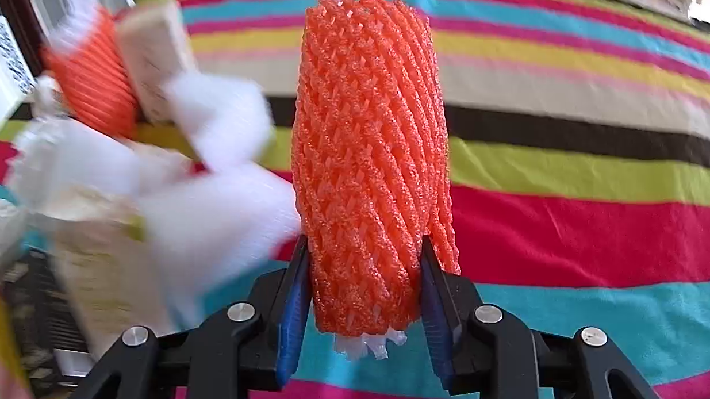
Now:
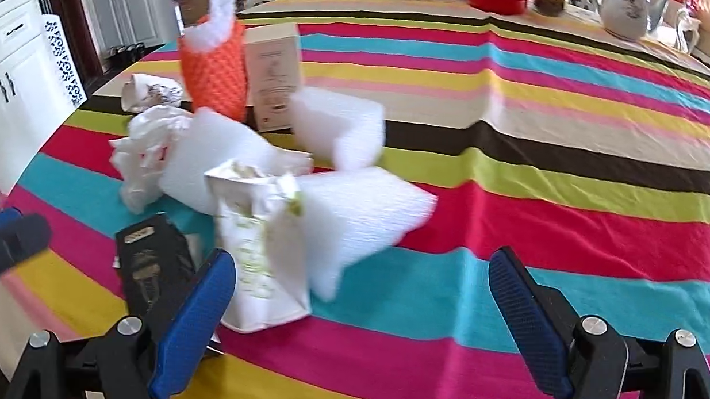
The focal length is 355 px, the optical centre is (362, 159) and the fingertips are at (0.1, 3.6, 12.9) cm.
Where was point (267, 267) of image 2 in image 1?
[120, 302]
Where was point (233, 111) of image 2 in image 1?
[112, 111]
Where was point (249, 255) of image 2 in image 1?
[93, 293]
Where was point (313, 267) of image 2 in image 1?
[173, 294]
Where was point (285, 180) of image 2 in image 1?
[126, 203]
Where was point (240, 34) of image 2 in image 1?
[106, 30]
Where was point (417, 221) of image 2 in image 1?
[293, 230]
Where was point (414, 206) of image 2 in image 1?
[282, 214]
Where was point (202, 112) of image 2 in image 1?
[69, 124]
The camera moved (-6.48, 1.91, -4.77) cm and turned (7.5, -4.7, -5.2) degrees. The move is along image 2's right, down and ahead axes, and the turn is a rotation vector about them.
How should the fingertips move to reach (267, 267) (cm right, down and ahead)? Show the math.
Same point in image 1: (120, 302)
Lens distortion: too large to triangulate
Depth ≈ 17.9 cm
Right of the camera ≈ -5.1 cm
Down from the camera ≈ 5.8 cm
From the fingertips = (right, down, depth) - fingertips = (-5.1, 5.8, 17.9) - (0.1, 3.6, 12.9) = (-5.2, 2.2, 5.0) cm
If I closed now, would that point be between the fingertips? no
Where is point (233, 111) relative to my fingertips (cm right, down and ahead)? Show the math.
Same point in image 1: (112, 111)
Lens distortion: too large to triangulate
Depth ≈ 30.5 cm
Right of the camera ≈ -11.7 cm
Down from the camera ≈ -4.3 cm
From the fingertips = (right, down, depth) - fingertips = (-11.7, -4.3, 30.5) - (0.1, 3.6, 12.9) = (-11.8, -7.9, 17.6) cm
If I closed now, would that point be between the fingertips? no
